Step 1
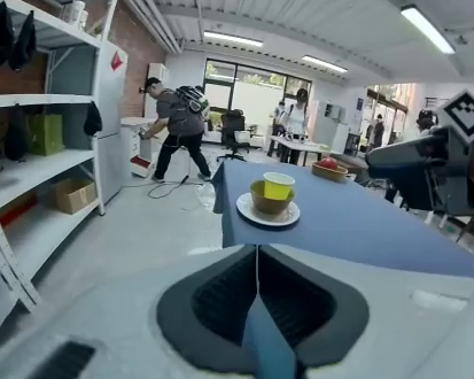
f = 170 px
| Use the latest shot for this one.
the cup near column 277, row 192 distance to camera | 1.3 feet |
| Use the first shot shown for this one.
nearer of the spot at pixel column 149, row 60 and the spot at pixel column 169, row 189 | the spot at pixel column 169, row 189 |
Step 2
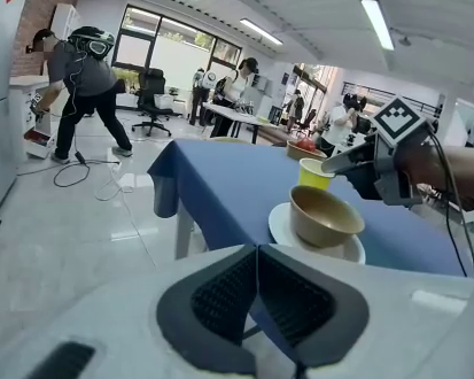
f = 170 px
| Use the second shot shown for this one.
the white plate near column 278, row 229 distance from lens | 0.8 feet |
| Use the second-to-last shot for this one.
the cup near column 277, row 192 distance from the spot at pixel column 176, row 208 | 5.3 feet |
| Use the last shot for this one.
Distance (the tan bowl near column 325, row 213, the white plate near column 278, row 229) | 0.3 feet |
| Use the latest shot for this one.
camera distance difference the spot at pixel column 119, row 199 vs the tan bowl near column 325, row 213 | 3.4 feet |
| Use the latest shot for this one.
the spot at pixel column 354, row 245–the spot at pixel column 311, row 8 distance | 12.0 feet |
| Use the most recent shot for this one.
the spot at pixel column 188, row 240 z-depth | 2.1 feet |
